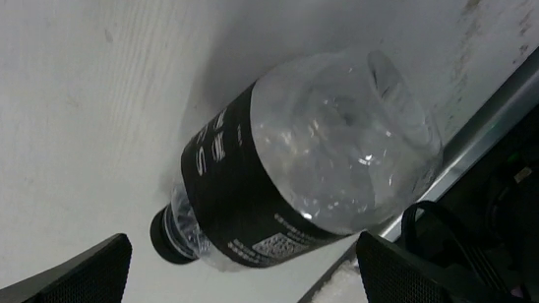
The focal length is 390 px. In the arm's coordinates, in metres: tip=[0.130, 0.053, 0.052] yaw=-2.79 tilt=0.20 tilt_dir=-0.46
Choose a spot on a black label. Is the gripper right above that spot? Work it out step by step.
Black label: at (243, 212)
Spot straight below the gripper: (244, 235)
Offset right in the picture: about 0.002 m
Offset up in the picture: about 0.025 m
Picture right, in the arm's axes = (cos(yaw), sin(yaw)) = (cos(-2.79), sin(-2.79)) = (-0.939, -0.344)
Picture up, in the arm's axes = (-sin(yaw), cos(yaw)) = (0.344, -0.939)
Move = offset right * picture right + offset up * picture up = 0.002 * (-0.939, -0.344) + 0.025 * (0.344, -0.939) = (0.007, -0.024) m
Goal = tip + move = (0.130, 0.053) + (0.007, -0.024) = (0.137, 0.029) m
Length of the move = sqrt(0.007^2 + (-0.024)^2) = 0.025 m
Lined up (within 0.02 m)? 0.025 >= 0.02, so no
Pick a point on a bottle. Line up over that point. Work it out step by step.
Bottle: at (326, 149)
Spot straight below the gripper: (244, 235)
Offset right in the picture: about 0.024 m
Offset up in the picture: about 0.049 m
Picture right, in the arm's axes = (cos(yaw), sin(yaw)) = (cos(-2.79), sin(-2.79)) = (-0.939, -0.344)
Picture up, in the arm's axes = (-sin(yaw), cos(yaw)) = (0.344, -0.939)
Move = offset right * picture right + offset up * picture up = 0.024 * (-0.939, -0.344) + 0.049 * (0.344, -0.939) = (-0.006, -0.054) m
Goal = tip + move = (0.130, 0.053) + (-0.006, -0.054) = (0.124, -0.001) m
Length of the move = sqrt((-0.006)^2 + (-0.054)^2) = 0.054 m
Lined up before moving (within 0.02 m)? 0.054 >= 0.02, so no
